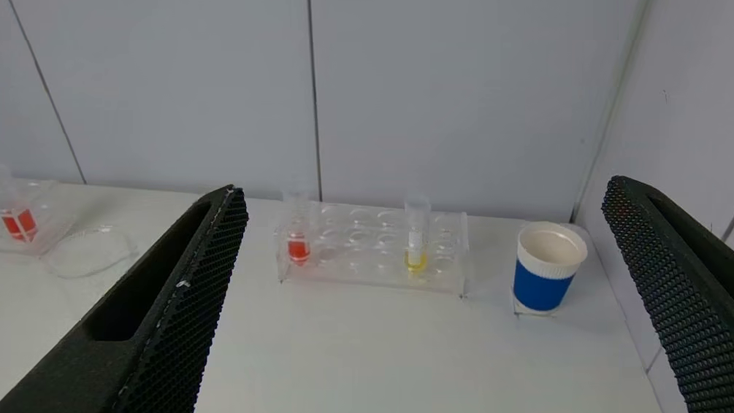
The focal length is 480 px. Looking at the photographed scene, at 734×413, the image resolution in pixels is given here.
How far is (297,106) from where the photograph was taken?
0.677 metres

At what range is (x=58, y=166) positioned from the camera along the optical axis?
0.791 m

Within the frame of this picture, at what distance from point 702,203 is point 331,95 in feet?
1.492

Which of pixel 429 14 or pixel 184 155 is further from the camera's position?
pixel 184 155

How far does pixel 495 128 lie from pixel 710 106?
0.898 feet

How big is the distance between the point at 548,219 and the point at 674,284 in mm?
690

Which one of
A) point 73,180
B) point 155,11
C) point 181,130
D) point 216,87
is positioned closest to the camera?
point 155,11

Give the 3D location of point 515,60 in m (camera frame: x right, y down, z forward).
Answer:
(0.190, -0.187, 0.603)

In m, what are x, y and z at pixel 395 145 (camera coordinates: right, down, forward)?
(0.042, -0.089, 0.694)

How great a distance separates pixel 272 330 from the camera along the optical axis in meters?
0.545

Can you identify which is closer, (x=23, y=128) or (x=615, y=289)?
(x=615, y=289)

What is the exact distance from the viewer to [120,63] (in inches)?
26.41

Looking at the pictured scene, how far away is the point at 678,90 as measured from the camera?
1.573ft

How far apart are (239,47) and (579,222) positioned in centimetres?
55.5

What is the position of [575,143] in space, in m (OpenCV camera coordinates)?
(0.297, -0.090, 0.663)

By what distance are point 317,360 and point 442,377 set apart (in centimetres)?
13.5

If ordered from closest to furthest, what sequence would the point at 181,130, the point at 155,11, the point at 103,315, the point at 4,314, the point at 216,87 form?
the point at 103,315 → the point at 4,314 → the point at 155,11 → the point at 216,87 → the point at 181,130

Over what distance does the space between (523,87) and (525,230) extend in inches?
7.86

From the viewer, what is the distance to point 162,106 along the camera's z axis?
2.303 ft

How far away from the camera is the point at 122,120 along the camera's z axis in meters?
0.726

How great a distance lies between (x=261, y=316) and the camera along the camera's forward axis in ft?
1.847

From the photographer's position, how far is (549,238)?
1.795 ft
